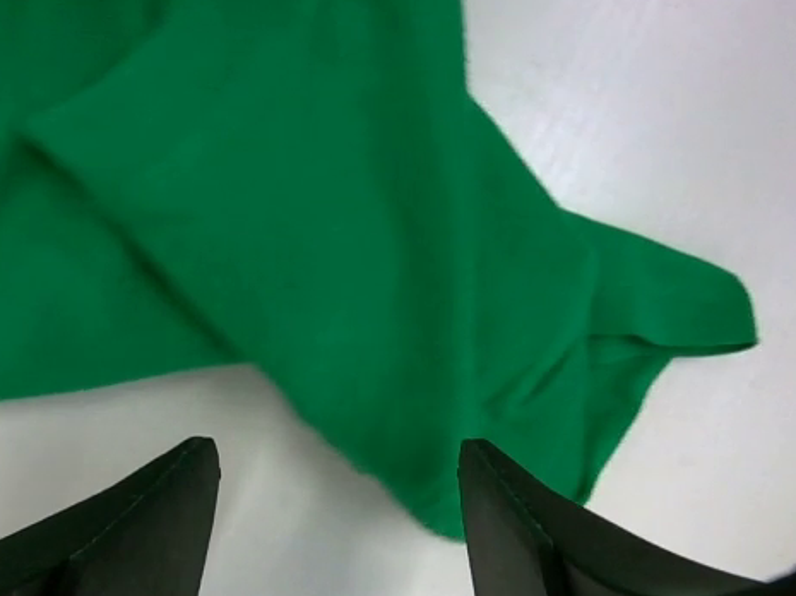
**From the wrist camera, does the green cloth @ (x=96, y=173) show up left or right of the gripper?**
Left, I think.

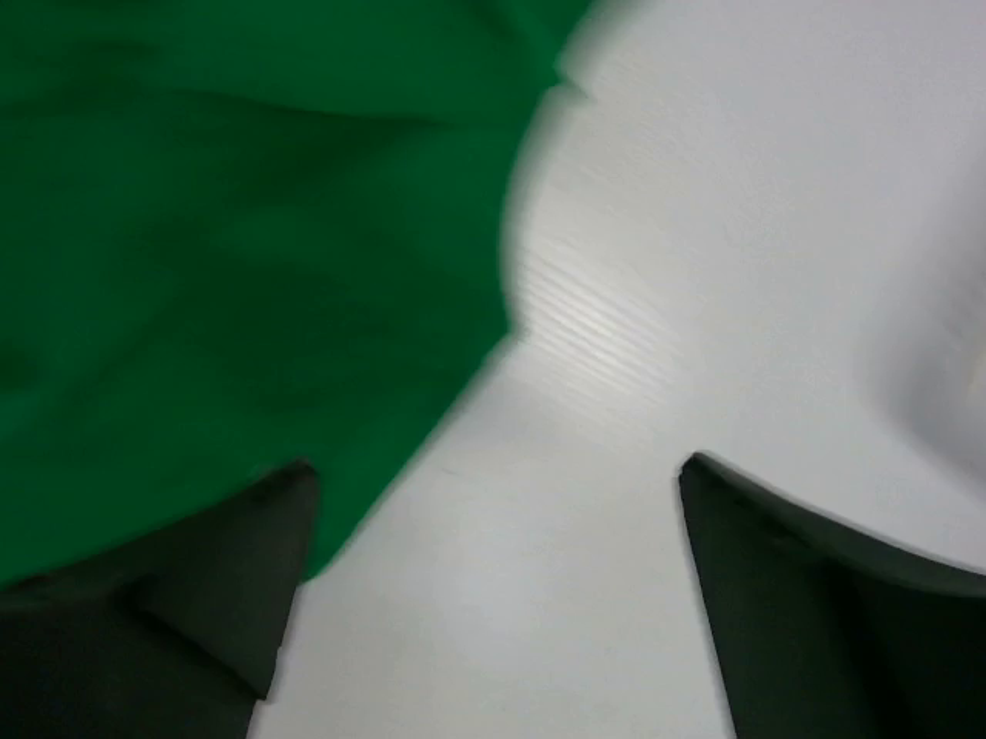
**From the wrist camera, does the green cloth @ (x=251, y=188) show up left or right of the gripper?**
Left, I think.

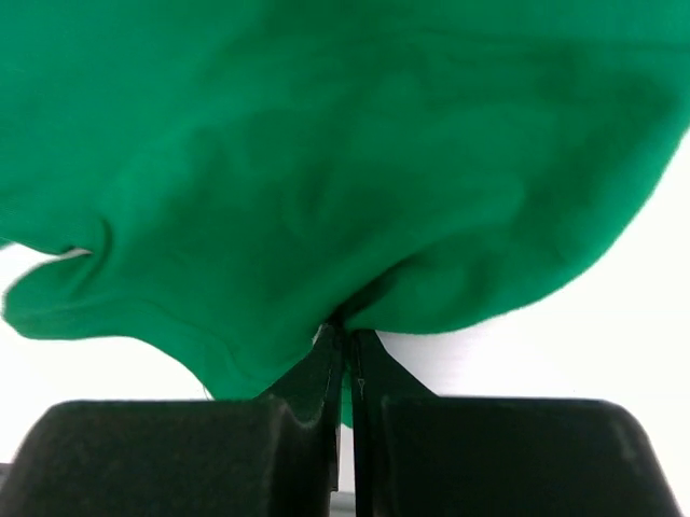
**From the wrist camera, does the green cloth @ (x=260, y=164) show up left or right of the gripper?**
Left, I think.

